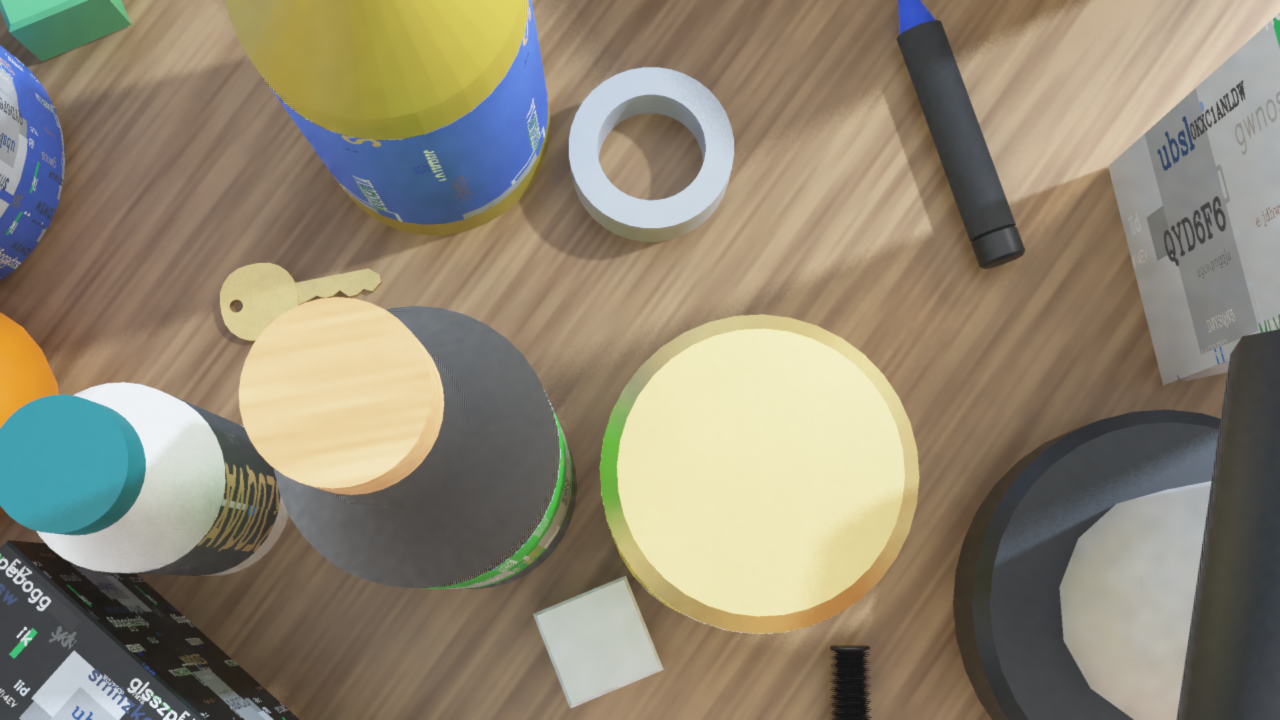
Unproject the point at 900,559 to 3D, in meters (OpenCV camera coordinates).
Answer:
(0.077, 0.059, 0.481)

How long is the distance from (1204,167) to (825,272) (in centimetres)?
11.6

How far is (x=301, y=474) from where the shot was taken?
0.828 feet

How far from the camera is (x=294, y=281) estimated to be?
489 mm

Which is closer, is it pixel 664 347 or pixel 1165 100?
pixel 664 347

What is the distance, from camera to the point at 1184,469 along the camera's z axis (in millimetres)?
450

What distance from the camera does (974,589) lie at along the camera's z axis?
448 millimetres

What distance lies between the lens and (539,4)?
504 millimetres

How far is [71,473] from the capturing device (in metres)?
0.351

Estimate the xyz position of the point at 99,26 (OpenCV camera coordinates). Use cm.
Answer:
(-16.3, -10.1, 49.3)

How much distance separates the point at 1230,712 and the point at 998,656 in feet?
0.514

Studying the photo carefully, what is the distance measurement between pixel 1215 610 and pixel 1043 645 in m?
0.148

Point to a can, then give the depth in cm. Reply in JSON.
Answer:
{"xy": [759, 474], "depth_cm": 37.4}

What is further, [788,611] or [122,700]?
[122,700]

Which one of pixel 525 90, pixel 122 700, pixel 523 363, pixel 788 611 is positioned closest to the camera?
pixel 523 363

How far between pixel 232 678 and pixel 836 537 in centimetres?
18.4

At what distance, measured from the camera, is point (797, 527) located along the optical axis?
37.2 centimetres

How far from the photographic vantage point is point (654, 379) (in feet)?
1.236
